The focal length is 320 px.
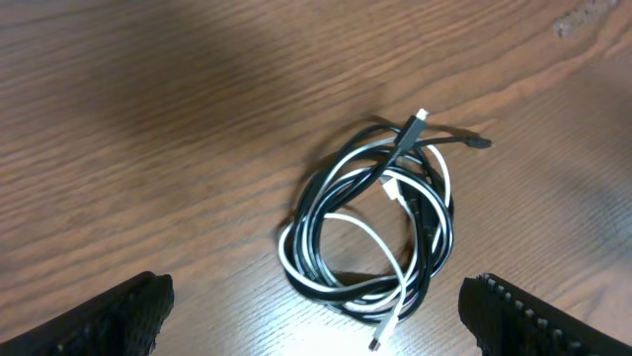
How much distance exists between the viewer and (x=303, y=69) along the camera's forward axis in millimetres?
233

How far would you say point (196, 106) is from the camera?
8.51 inches

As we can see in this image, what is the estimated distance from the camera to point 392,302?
0.231 metres

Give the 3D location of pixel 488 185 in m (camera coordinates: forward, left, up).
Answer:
(0.263, -0.140, -0.006)

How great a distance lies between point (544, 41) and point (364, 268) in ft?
0.839

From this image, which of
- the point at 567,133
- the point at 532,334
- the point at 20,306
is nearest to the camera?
the point at 532,334

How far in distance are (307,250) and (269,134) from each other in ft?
0.276

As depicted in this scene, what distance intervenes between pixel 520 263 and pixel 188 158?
276mm

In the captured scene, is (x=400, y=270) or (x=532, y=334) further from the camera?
(x=400, y=270)

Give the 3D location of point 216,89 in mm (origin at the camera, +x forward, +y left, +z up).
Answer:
(220, 70, 61)

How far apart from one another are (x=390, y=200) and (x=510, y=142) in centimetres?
12.0

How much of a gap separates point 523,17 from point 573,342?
1.010 ft

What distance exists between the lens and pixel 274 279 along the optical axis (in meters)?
0.222

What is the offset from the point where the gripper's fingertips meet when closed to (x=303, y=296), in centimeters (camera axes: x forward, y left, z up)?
(11.4, 0.9, -4.3)

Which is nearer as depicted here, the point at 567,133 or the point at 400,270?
the point at 400,270

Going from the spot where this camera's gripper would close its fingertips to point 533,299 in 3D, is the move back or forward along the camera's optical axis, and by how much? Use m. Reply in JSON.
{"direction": "back", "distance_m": 0.019}

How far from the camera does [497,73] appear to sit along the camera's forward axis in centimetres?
27.0

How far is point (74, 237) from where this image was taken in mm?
197

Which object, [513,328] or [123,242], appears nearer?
[513,328]

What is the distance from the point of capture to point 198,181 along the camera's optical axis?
21.5 cm

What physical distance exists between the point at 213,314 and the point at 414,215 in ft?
0.512

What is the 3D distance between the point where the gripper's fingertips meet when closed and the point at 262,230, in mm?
133

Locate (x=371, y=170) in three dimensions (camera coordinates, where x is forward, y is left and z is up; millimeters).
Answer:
(215, -36, 5)

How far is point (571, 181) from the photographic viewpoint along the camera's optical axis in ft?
0.926

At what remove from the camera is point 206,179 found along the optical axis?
0.708 ft

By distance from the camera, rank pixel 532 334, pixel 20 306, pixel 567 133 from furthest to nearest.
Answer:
pixel 567 133, pixel 20 306, pixel 532 334

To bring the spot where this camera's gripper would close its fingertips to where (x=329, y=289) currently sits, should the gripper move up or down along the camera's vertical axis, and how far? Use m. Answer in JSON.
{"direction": "down", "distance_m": 0.040}
